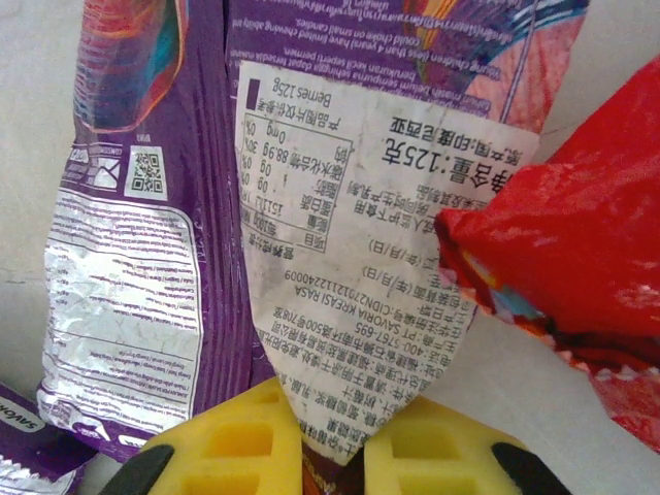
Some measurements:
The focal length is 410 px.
- depth order the purple snack pack located at <155, 206> vs the surface at <358, 232> - farther: purple snack pack located at <155, 206>
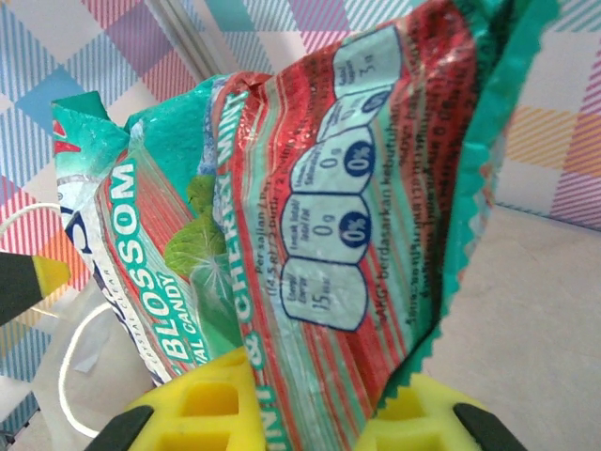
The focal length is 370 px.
- depth order the packet located at <310, 206> vs the surface at <177, 260> - farther: surface at <177, 260>
